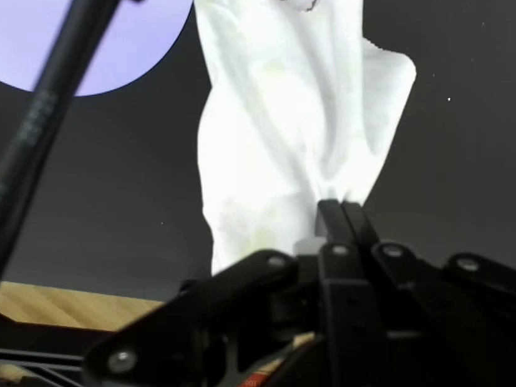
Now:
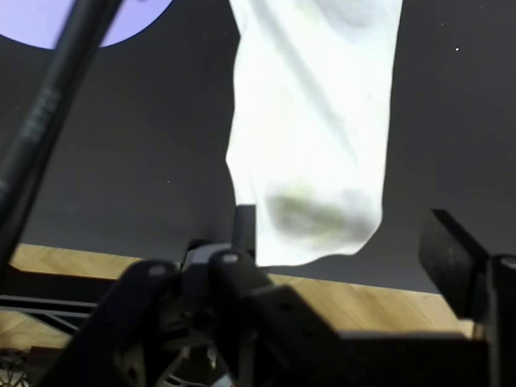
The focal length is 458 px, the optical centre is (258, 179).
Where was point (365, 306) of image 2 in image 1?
hidden
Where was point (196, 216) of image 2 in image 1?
[190, 257]
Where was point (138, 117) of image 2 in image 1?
[133, 160]
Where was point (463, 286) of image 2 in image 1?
on the gripper
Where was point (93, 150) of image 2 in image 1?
[87, 192]
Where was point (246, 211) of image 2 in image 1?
moved
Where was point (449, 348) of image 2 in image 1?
on the gripper
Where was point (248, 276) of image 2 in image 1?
on the gripper
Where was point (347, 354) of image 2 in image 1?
on the gripper
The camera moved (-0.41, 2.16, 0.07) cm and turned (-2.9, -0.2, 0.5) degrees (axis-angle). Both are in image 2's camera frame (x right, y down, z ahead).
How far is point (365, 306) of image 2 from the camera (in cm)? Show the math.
Match in image 1: hidden, so can't triangulate
Depth by eye ≈ 181.2 cm
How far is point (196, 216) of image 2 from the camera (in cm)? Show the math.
Match in image 1: (190, 257)
Lens distortion: small
Without the rotation = (190, 257) rotated by (2.9, 0.2, -0.5) degrees = (193, 234)
Disparity in y = 234 − 216 = 18 px
Pixels from centre = 234 − 179 = 55 px
Depth = (focal length × move down − pixels from centre × move ahead) / disparity = (458 × 2.16 − 55 × 0.07) / 18 = (989.28 − 3.85) / 18 = 985.43 / 18 = 54.7 cm
